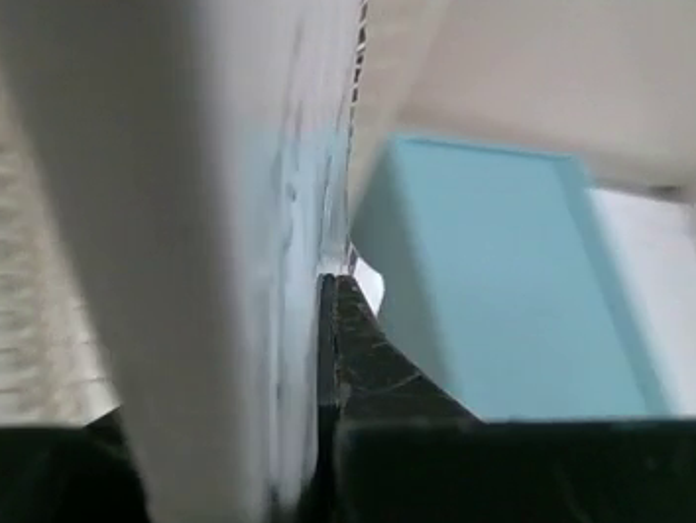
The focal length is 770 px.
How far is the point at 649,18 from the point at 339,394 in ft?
1.950

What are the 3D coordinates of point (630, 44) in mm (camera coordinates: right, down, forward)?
(231, -178, 620)

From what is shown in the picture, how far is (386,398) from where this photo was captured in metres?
0.086

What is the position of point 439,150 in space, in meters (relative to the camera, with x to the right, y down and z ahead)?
(0.057, -0.070, 0.479)

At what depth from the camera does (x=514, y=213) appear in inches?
19.06

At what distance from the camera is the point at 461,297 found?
1.406 feet

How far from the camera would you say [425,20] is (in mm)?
382

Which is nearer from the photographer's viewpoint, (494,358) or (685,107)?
(494,358)

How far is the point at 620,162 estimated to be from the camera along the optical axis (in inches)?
31.19

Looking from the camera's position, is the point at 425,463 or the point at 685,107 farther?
the point at 685,107

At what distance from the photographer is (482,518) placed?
0.105 ft

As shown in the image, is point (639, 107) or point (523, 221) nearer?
point (523, 221)

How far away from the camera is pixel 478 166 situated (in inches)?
19.25

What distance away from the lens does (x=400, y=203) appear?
0.442 m

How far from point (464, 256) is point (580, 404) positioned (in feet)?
0.341

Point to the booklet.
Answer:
(197,116)

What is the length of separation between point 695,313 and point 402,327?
0.457 m

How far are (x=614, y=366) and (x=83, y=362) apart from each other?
1.037ft
